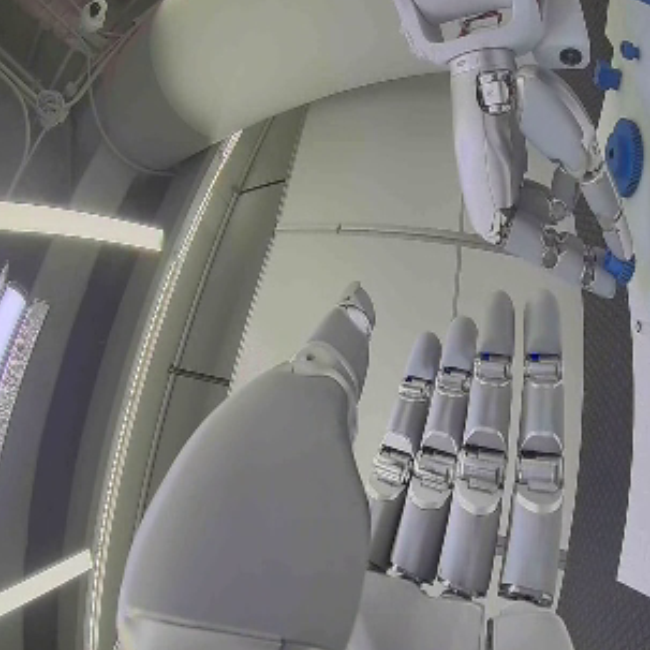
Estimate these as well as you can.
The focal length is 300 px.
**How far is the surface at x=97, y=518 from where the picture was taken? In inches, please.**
Roughly 32.7 in

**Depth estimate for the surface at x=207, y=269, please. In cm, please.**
Roughly 143.8 cm

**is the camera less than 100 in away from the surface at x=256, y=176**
Yes

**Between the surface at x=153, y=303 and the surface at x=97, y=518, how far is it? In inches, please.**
Roughly 28.8 in

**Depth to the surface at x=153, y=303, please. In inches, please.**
Roughly 41.6 in

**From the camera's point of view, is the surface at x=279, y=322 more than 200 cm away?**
No

